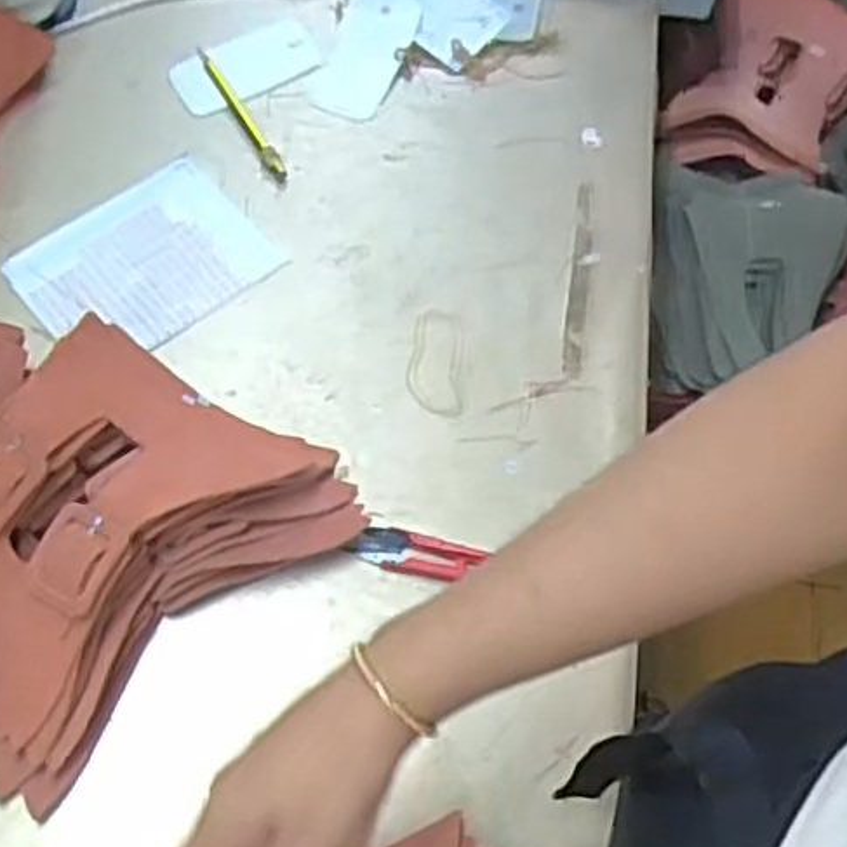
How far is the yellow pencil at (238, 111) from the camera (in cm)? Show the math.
Edge pixels: (204, 52), (285, 185)
Physical size parallel to the image plane ≈ 10.6 cm
Size in pixels = sqrt((285 - 204)^2 + (185 - 52)^2) = 156 px
Focal length ≈ 1100 px
Distance from the camera = focal length * physical size / size in pixels = 1100 * 10.6 / 156 = 74.7 cm
